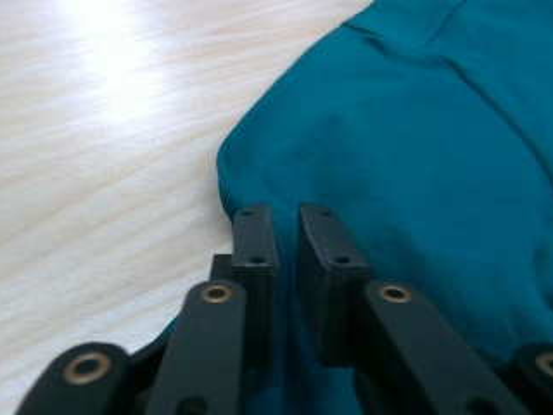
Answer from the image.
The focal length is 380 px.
What is the depth value of the surface at <142, 16>? I need it in cm. Digits only.
Answer: 17.6
What's the distance to the surface at <455, 146> from the camera position? I need it in cm. Digits only.
Answer: 13.4
Checking: how far is the surface at <479, 222> from my camera right now? I need it in cm. Digits only.
Answer: 11.0
Find the depth of the surface at <208, 156>. I need it in cm. Digits only.
Answer: 13.3
Where along the depth axis is the surface at <515, 287>, counting from the camera? I need it in cm. Digits only.
Answer: 9.7
So how far away from us is the surface at <389, 274> in this picture? I need it in cm. Digits only.
Answer: 9.7
How far is the surface at <208, 156> located from the surface at <142, 16>? I need it in cm. Digits only.
Answer: 9.4
What distance separates the surface at <339, 196> from the camera? I need it in cm. Digits only.
Answer: 11.0
